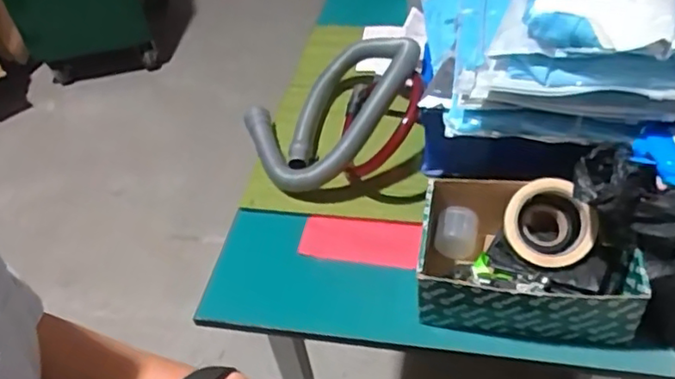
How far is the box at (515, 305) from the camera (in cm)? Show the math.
Edge pixels: (418, 252), (648, 280)
Actual size: about 27.9 cm
Size in pixels = sqrt((648 - 418)^2 + (280 - 252)^2) = 232 px
Focal length: about 620 px
Distance = focal length * actual size / size in pixels = 620 * 27.9 / 232 = 74.6 cm
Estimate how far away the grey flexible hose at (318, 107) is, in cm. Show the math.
Edge pixels: (256, 151), (420, 49)
Actual size: about 30.1 cm
Size in pixels = sqrt((420 - 256)^2 + (151 - 49)^2) = 193 px
Distance = focal length * actual size / size in pixels = 620 * 30.1 / 193 = 96.7 cm
